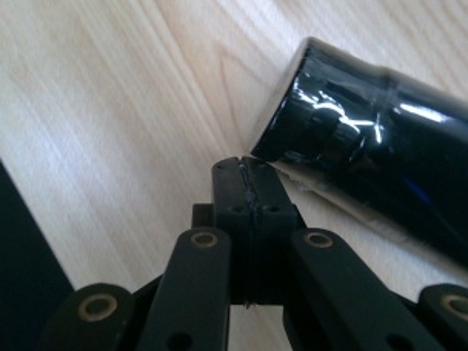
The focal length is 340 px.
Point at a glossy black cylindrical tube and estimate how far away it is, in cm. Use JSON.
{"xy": [385, 145], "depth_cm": 9.6}
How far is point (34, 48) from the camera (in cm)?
13.7
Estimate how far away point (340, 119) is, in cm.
9.7
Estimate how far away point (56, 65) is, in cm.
13.5
